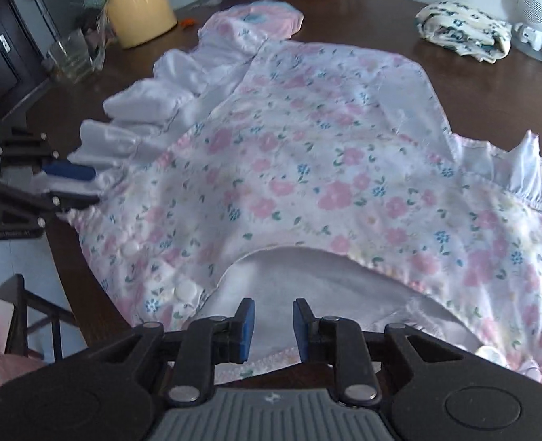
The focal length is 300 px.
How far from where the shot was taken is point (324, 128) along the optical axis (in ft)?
0.866

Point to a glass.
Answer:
(71, 56)

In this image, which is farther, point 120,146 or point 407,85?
point 120,146

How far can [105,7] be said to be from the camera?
0.440 meters

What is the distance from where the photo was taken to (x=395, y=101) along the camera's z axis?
0.263 metres

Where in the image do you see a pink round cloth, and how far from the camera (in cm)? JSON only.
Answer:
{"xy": [261, 18], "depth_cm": 39.7}

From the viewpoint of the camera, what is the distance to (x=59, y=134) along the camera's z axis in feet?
1.278

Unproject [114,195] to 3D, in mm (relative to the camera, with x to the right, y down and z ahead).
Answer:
(-145, -24, 253)

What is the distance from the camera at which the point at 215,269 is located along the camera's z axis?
0.199 meters

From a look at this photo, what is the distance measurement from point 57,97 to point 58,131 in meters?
0.205

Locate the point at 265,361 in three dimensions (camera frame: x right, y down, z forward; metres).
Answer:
(-0.004, 0.083, 0.165)

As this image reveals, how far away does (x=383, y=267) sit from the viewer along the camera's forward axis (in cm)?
18.1

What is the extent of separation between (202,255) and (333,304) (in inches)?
3.83

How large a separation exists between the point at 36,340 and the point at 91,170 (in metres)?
1.296

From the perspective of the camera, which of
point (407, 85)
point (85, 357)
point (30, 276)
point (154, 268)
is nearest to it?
point (85, 357)

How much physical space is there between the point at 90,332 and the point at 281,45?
15.12 inches

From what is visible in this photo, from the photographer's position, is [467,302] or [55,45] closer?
[467,302]

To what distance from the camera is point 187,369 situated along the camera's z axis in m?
0.062

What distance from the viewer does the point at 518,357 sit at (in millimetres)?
127
